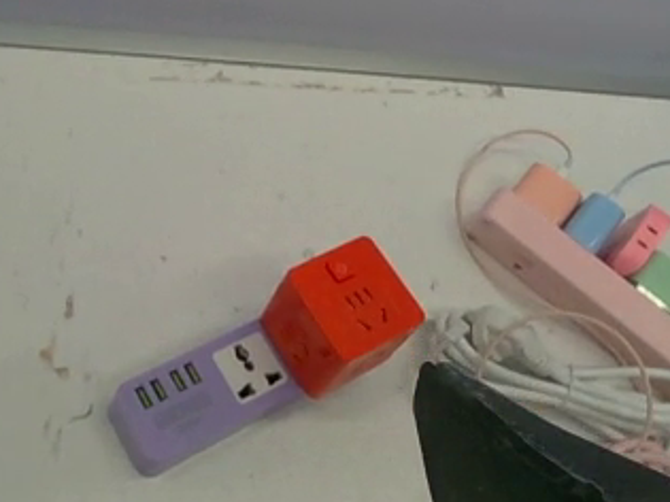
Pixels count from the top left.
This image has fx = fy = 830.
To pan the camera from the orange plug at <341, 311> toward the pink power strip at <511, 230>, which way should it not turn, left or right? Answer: Left.
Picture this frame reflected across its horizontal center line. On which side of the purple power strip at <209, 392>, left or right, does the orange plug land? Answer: Right.
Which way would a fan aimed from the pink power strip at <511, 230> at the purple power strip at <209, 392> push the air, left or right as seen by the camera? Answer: Left.
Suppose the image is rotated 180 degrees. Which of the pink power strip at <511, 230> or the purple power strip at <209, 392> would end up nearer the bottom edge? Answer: The pink power strip.
